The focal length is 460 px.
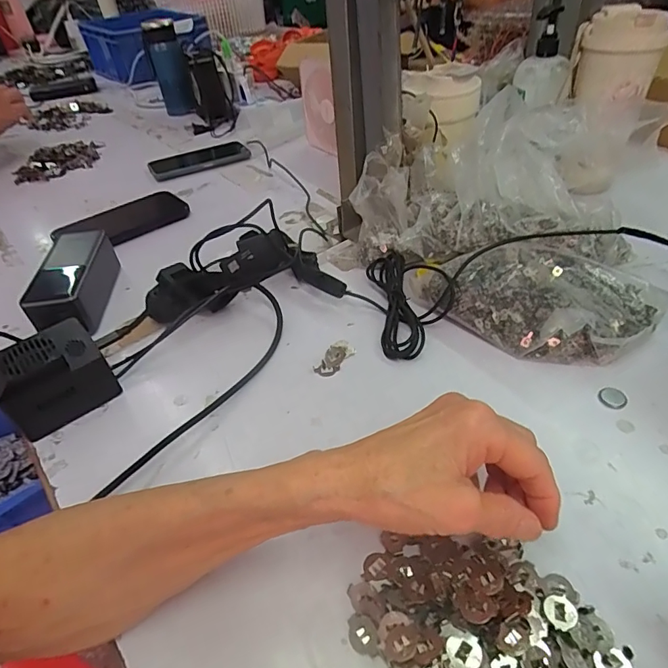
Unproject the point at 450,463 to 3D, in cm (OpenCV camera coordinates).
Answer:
(5.6, 6.2, 22.0)

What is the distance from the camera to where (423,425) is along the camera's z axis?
9.26 inches

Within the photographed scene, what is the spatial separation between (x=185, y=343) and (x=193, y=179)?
42.2 cm

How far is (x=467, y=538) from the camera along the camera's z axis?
0.275 meters

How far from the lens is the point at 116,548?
0.239 metres

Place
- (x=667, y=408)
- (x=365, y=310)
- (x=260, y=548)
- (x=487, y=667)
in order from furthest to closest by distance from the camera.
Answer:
(x=365, y=310)
(x=667, y=408)
(x=260, y=548)
(x=487, y=667)

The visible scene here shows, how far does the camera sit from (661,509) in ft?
0.933

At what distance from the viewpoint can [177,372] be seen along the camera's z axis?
413 mm

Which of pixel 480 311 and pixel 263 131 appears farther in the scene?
pixel 263 131

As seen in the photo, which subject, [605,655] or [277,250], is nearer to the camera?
[605,655]

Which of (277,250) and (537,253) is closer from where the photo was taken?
(537,253)

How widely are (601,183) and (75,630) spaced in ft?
2.246

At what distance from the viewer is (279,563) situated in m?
0.279

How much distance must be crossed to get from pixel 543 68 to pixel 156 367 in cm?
60.7

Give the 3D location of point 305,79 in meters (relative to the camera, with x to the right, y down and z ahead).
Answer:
(-0.045, -0.405, 0.744)

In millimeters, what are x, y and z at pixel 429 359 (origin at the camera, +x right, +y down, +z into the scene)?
(83, 22, 396)

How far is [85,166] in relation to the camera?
0.835m

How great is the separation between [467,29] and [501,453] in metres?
0.910

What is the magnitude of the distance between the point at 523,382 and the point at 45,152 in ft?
3.048

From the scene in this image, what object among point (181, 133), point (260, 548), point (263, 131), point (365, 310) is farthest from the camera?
point (181, 133)

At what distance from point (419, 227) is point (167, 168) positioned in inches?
20.44

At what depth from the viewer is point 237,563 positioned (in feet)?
0.921

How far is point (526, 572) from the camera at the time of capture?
25.8 centimetres
